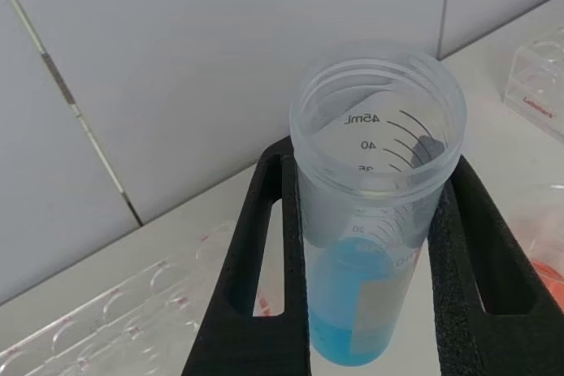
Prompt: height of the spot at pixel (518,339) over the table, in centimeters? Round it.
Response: 34

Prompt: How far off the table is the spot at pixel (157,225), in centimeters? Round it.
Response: 0

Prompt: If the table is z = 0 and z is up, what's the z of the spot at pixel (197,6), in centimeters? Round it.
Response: 20

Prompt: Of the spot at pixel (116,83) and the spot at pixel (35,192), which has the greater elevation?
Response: spot at pixel (116,83)

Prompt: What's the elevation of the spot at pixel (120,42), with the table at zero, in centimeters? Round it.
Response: 20

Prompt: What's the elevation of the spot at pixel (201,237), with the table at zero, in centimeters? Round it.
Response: 0

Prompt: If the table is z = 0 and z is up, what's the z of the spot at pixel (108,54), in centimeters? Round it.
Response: 19

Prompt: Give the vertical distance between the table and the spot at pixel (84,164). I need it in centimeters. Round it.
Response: 11

